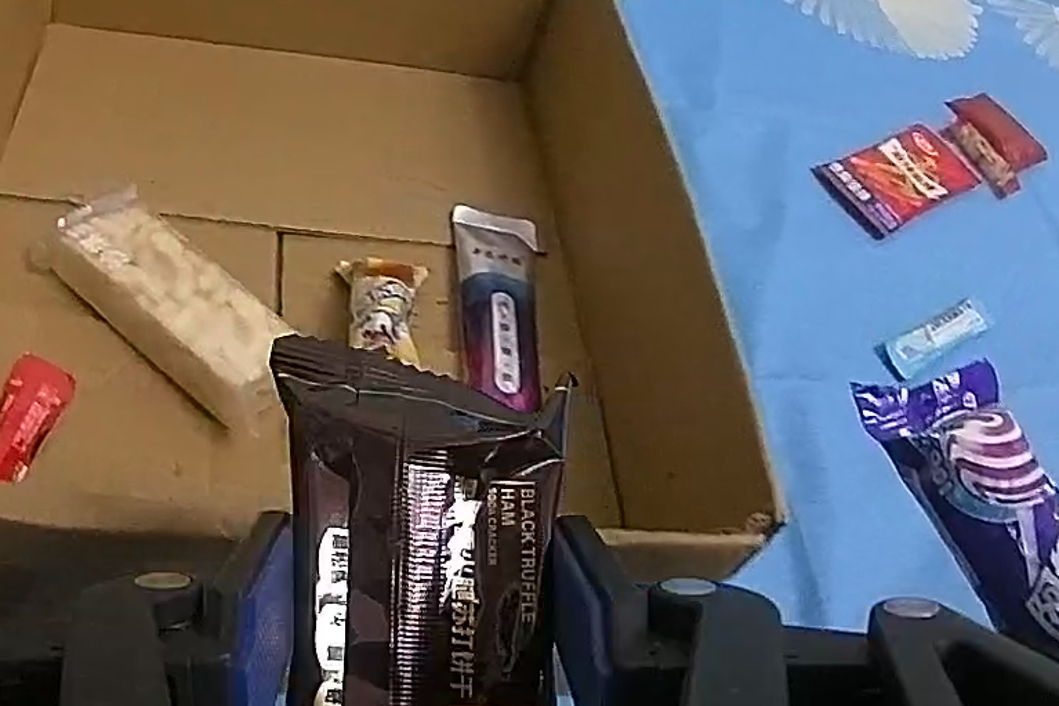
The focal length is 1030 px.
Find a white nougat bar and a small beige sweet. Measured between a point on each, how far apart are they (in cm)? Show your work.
White nougat bar: pixel (167, 307), depth ~ 38.5 cm
Small beige sweet: pixel (381, 307), depth ~ 41.5 cm
Gap in the image plane ~ 8.1 cm
Depth gap = 41.5 - 38.5 = 3.0 cm
Total distance = sqrt(gap in the image plane**2 + depth gap**2) = sqrt(8.1**2 + 3.0**2) = 8.6 cm
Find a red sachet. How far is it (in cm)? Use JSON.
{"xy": [25, 417], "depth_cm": 36.1}
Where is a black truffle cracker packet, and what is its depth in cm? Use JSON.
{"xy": [423, 542], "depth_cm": 14.7}
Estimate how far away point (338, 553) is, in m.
0.146
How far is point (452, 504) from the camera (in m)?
0.150
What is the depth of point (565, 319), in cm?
46.4
